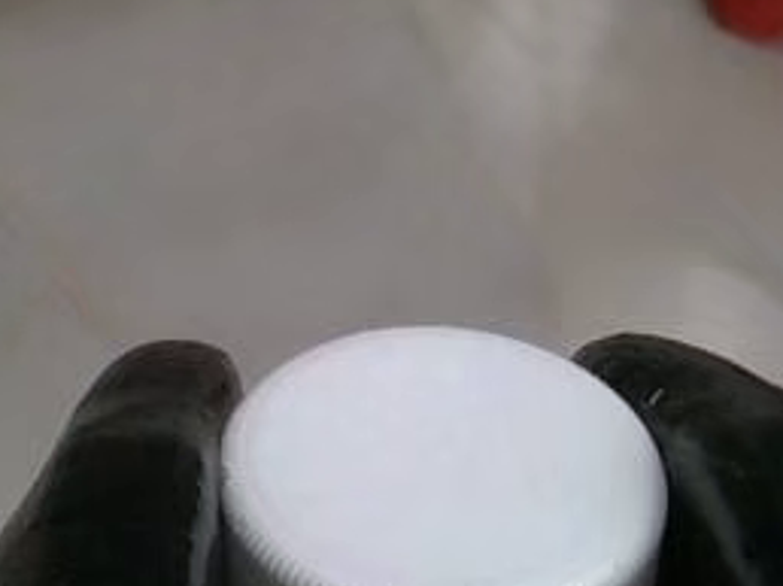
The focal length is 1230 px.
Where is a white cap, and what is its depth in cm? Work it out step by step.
Pixel: (441, 496)
Endpoints: (232, 554), (654, 554)
Size in pixels = 654 - 232 = 422 px
Physical size ≈ 2.5 cm
Depth = focal length × physical size / size in pixels = 1230 × 2.5 / 422 = 7.3 cm
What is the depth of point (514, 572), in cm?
7.0
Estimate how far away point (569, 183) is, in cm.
83.5
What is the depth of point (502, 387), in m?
0.08
